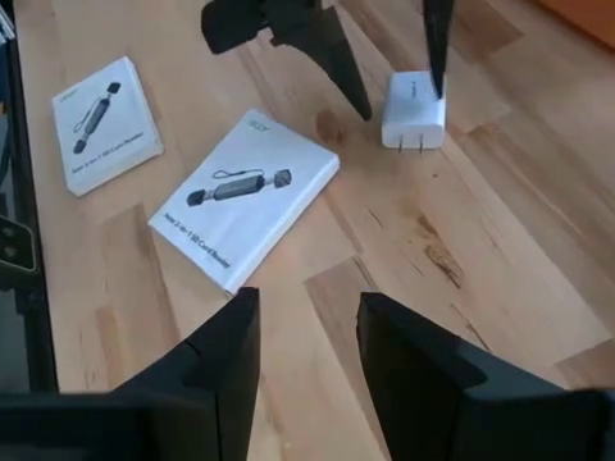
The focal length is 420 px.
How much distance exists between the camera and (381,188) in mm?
283

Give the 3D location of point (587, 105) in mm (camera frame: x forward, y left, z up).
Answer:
(278, -178, 80)

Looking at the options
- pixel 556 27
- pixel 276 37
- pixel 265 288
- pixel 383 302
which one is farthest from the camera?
pixel 556 27

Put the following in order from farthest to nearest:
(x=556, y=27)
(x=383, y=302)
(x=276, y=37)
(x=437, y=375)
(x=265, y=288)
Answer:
(x=556, y=27) → (x=265, y=288) → (x=276, y=37) → (x=383, y=302) → (x=437, y=375)

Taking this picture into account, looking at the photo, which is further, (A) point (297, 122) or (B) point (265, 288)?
(A) point (297, 122)

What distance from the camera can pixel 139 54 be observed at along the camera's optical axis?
39.8 centimetres

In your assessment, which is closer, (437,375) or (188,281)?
(437,375)

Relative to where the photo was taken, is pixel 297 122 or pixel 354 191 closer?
pixel 354 191

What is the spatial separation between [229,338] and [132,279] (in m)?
0.247

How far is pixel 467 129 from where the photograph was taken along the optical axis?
0.288 m

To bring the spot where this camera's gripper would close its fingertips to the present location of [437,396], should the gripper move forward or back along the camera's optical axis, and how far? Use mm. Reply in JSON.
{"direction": "back", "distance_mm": 44}

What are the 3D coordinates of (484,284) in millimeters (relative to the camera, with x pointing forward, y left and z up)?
(244, -100, -31)

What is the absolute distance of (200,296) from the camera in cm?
27.7

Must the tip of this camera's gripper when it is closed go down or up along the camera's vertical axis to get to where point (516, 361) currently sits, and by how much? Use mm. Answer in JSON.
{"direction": "down", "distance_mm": 50}

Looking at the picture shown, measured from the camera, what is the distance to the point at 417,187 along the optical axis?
0.278m

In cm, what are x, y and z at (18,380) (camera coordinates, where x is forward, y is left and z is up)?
(27.7, 20.5, -10.7)

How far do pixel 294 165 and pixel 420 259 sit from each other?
4.08 inches

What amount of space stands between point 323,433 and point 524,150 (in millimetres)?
212

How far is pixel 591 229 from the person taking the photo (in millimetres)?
246

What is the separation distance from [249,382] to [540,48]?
0.322 m

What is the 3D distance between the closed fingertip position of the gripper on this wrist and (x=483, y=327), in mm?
161

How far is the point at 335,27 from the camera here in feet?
0.788

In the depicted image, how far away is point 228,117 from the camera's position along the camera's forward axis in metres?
0.338

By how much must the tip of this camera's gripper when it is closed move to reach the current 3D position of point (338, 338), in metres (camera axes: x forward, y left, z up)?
(0.139, -0.016, -0.045)

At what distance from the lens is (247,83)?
349mm

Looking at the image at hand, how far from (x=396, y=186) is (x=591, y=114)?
12.7 cm

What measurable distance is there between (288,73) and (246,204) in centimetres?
13.0
